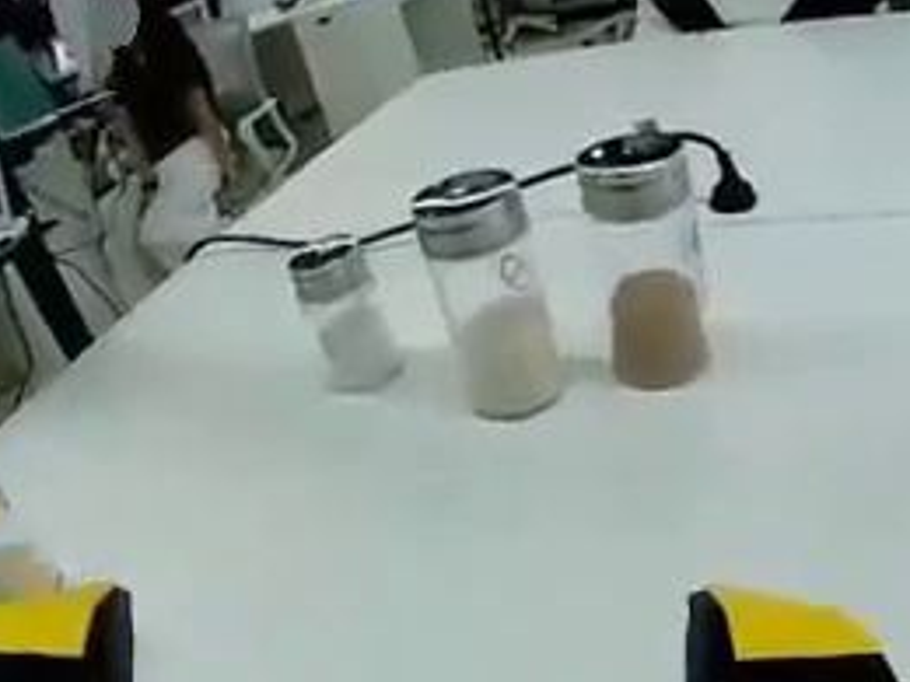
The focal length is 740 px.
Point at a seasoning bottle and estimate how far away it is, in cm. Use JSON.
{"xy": [474, 232], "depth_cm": 33.6}
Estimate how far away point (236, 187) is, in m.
2.251
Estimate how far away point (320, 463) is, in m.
0.398
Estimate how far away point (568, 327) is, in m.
0.443
